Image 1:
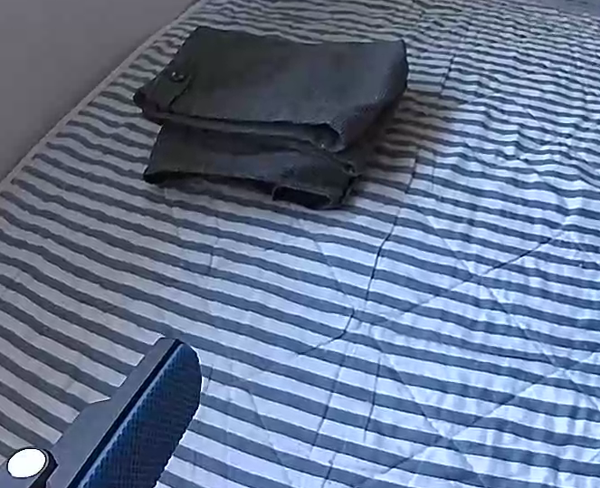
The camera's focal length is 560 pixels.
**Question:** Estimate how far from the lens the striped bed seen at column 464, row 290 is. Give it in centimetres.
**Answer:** 45.0 centimetres

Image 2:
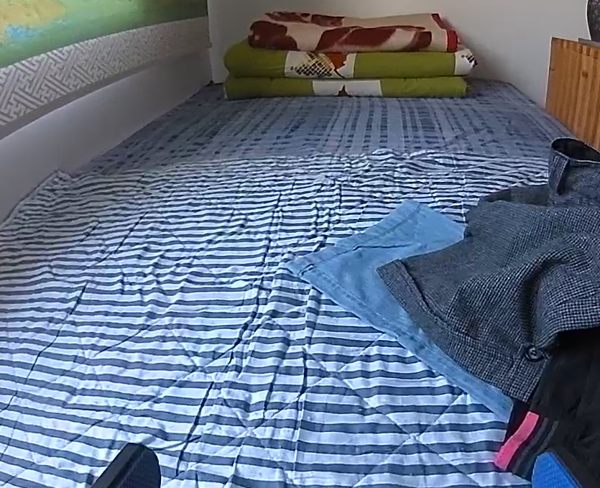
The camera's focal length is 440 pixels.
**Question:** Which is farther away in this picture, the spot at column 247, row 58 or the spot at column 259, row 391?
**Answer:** the spot at column 247, row 58

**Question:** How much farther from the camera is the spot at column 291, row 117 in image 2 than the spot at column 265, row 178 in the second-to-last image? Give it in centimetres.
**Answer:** 71.8 centimetres

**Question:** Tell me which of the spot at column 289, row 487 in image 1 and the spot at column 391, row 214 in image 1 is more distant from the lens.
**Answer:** the spot at column 391, row 214 in image 1

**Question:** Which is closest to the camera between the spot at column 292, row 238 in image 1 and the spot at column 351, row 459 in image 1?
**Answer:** the spot at column 351, row 459 in image 1

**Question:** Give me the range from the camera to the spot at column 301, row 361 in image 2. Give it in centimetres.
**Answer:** 44.0 centimetres

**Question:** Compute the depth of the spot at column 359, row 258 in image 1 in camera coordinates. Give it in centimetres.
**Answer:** 48.1 centimetres

